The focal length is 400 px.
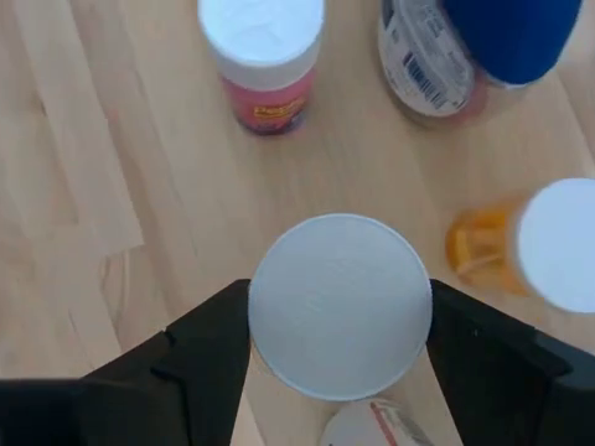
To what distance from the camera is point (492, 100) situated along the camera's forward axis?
0.151 metres

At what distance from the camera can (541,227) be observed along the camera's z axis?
132 mm

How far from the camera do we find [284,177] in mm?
194

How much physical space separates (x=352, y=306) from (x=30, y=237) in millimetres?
329

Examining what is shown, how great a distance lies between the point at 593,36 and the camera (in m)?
0.366

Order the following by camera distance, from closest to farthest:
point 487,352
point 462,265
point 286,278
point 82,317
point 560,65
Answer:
1. point 487,352
2. point 286,278
3. point 462,265
4. point 82,317
5. point 560,65

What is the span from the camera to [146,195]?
1.106 ft

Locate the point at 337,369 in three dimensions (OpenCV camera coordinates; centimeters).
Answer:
(1.0, 3.5, 9.6)

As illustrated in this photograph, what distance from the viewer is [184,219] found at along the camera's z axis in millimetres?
192

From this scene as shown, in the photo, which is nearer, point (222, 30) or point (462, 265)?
point (222, 30)

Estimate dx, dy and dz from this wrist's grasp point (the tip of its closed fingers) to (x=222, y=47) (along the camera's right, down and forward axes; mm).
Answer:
(-33, -70, 9)

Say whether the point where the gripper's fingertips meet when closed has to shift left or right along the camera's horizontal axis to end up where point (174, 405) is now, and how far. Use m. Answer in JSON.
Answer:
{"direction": "left", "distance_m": 0.028}

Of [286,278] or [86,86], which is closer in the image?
[286,278]

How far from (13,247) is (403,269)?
34.7 centimetres

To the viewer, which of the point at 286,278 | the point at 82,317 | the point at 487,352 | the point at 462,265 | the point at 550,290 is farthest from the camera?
the point at 82,317

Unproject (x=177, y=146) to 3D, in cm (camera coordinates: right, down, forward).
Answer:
(-5.7, -3.6, 19.4)

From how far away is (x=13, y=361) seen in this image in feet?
1.060

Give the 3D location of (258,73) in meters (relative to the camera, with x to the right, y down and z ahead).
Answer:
(-0.012, -0.045, 0.122)

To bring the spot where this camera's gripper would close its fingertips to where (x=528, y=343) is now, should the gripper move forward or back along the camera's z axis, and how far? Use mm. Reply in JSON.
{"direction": "back", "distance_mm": 40}

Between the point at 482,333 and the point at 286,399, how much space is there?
0.435 ft

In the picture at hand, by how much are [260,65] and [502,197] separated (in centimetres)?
14.1

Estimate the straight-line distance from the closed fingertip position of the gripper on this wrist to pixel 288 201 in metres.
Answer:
0.091

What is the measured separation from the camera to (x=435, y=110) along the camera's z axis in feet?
0.563

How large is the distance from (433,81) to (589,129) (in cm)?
29.3

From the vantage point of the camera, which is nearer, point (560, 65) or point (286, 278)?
point (286, 278)

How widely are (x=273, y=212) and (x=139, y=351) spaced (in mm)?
130

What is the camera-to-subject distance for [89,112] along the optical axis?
34.0 centimetres
